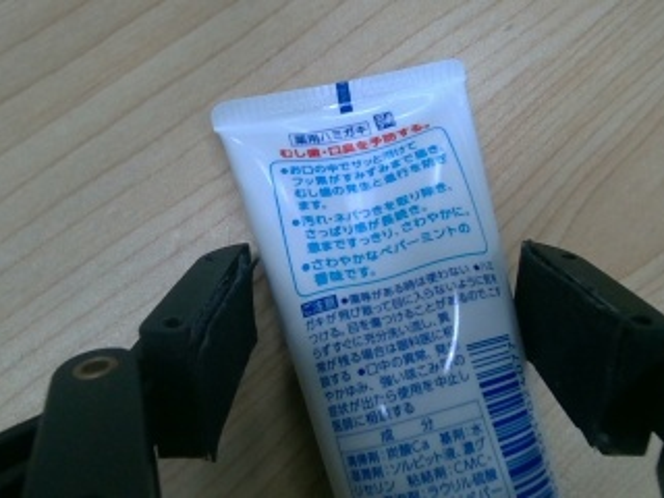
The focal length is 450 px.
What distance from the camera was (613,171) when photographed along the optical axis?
0.117 metres

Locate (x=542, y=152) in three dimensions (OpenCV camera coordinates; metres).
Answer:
(0.055, -0.025, 0.116)

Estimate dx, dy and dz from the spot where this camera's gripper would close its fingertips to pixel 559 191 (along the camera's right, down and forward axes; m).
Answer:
(0.048, -0.022, 0.002)

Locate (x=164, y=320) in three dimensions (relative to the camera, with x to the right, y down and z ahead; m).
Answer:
(-0.024, 0.010, 0.066)

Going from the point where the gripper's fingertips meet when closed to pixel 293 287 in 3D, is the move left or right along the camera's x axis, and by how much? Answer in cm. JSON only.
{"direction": "left", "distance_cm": 1.9}

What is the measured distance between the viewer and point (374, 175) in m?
0.101

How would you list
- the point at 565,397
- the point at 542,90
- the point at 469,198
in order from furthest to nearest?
the point at 542,90 > the point at 469,198 > the point at 565,397

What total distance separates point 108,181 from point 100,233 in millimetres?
13

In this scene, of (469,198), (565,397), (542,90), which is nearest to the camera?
(565,397)

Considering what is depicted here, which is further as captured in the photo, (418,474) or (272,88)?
(272,88)

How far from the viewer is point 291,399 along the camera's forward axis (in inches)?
4.18

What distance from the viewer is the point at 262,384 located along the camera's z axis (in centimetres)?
10.6

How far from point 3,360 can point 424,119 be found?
112 mm

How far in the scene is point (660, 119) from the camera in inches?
4.70

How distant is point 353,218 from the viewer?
0.320 ft

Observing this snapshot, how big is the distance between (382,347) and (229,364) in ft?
0.099

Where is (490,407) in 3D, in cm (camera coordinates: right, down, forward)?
(3.1, 3.1, 8.7)

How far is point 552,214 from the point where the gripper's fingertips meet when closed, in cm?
4.8

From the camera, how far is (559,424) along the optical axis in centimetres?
10.9

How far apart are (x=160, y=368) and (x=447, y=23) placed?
10.9 centimetres

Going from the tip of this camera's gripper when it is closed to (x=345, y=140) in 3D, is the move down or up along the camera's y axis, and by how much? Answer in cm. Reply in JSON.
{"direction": "up", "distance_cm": 3.3}

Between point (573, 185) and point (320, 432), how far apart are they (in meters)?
0.088

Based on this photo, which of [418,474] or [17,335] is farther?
[17,335]

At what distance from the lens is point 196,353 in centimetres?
6.5

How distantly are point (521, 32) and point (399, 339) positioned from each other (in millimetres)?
90

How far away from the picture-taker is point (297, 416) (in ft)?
0.347

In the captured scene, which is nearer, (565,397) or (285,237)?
(565,397)
